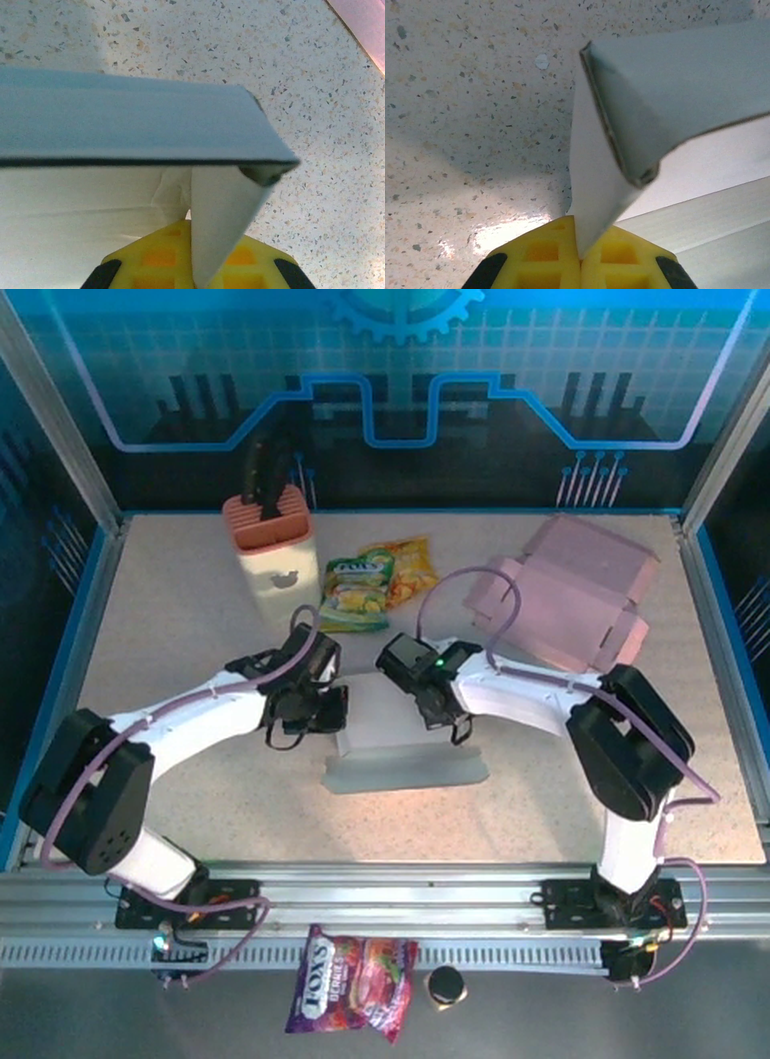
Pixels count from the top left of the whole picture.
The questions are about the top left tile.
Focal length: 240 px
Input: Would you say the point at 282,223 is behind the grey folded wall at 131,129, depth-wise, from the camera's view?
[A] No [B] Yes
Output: B
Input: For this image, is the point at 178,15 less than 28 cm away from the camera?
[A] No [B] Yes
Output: B
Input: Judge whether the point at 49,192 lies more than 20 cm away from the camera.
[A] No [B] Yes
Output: A
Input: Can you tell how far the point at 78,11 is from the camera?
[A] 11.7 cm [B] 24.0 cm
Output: A
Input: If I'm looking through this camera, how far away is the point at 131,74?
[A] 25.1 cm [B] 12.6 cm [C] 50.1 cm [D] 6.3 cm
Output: B
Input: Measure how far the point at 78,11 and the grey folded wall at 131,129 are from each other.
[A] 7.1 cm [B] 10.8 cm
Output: B
